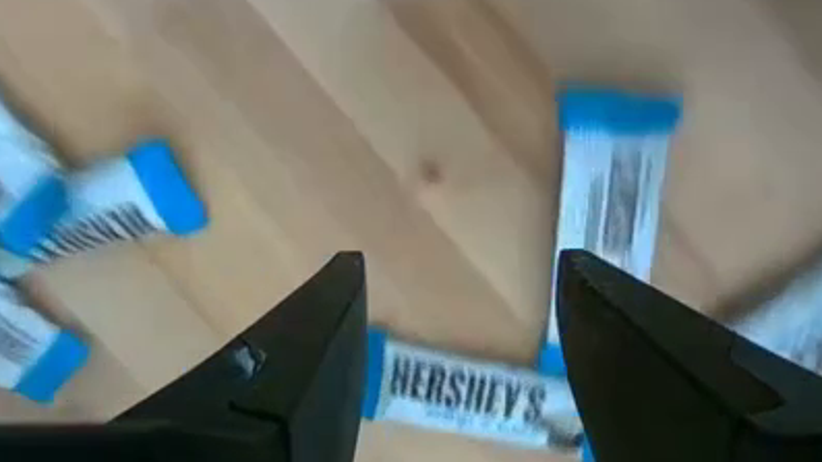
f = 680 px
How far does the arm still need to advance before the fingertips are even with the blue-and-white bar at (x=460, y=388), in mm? ~85 mm.
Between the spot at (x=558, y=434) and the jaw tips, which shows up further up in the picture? The jaw tips.
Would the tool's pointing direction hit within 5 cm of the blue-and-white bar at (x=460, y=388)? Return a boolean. False
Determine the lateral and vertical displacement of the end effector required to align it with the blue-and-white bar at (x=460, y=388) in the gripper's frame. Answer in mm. Right: 3 mm and down: 87 mm.
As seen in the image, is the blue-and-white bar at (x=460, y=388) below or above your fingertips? Below.
